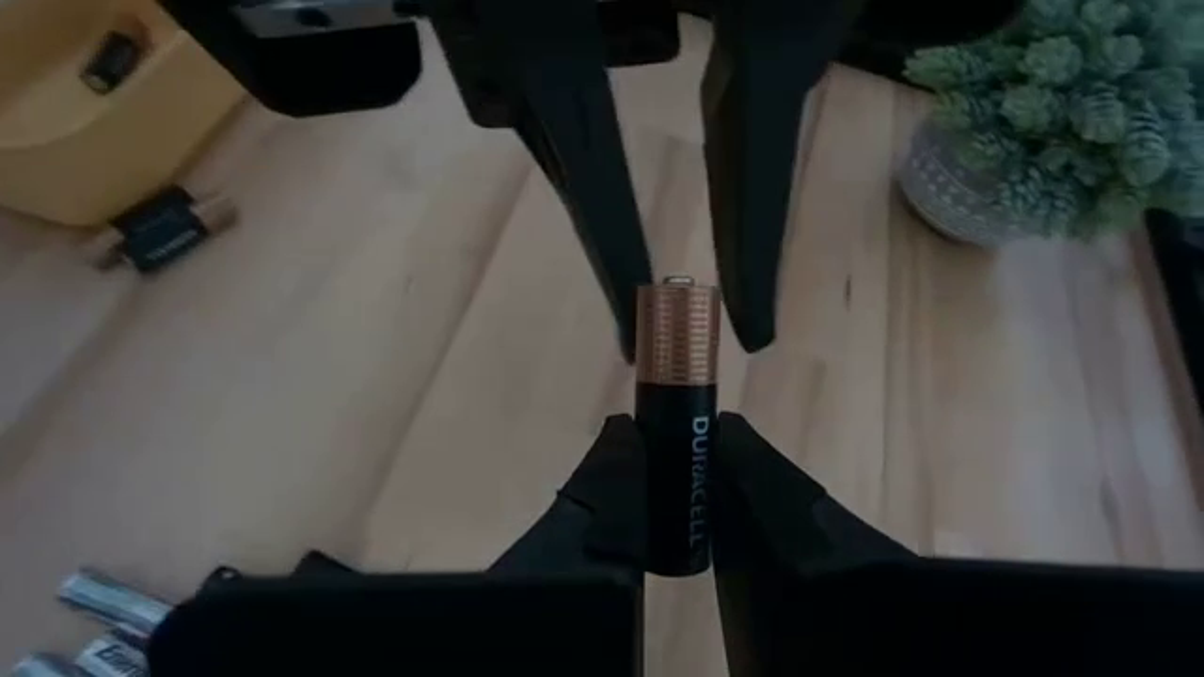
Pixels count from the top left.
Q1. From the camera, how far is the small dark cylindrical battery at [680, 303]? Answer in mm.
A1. 98mm.

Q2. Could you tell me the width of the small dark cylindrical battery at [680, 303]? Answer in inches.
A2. 0.5in.

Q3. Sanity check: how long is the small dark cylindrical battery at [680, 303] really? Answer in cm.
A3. 4.8cm.

